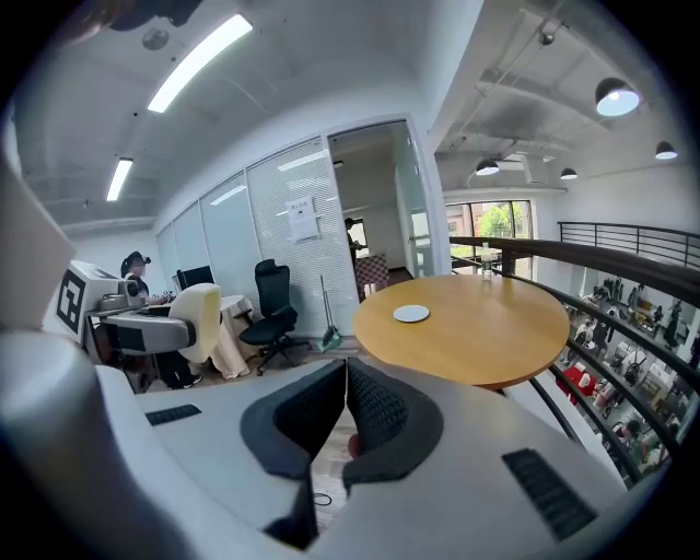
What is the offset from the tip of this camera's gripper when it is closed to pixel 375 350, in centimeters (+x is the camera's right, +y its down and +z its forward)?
(9.1, 18.8, 39.8)

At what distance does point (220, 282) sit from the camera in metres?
2.155

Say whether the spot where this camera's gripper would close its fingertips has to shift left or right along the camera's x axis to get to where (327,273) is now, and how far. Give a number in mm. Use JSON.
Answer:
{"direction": "left", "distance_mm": 241}

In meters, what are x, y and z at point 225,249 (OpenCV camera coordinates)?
(-1.762, -0.374, 2.017)

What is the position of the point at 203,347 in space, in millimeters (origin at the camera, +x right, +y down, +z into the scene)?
(-136, 66, 117)

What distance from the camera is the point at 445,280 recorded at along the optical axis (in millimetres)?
1014

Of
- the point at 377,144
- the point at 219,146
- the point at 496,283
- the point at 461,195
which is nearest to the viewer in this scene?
the point at 496,283

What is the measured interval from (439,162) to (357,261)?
3.574 meters

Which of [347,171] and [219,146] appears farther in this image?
[347,171]

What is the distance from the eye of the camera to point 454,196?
3.787 m

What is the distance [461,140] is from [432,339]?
4.695 m

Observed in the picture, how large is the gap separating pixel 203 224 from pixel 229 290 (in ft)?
3.686

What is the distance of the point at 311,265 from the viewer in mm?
1844

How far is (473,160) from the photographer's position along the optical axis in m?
3.322

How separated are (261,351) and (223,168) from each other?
8.392ft

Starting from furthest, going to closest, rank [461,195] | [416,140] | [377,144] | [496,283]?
[461,195]
[377,144]
[416,140]
[496,283]

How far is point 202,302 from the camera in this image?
118 mm

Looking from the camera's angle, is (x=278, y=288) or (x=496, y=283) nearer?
(x=496, y=283)

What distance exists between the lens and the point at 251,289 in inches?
80.58

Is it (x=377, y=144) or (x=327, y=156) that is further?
(x=377, y=144)

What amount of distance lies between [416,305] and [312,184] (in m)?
1.612

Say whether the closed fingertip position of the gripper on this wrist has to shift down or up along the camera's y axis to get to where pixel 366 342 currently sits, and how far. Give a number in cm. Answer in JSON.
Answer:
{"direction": "down", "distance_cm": 18.3}

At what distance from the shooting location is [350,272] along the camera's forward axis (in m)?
1.781

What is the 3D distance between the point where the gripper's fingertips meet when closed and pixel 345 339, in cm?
186.2

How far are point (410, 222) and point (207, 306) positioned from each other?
2508mm

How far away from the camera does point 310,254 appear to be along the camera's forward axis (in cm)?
181.8

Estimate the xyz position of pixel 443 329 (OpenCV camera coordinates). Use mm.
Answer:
(327, 188, 518)
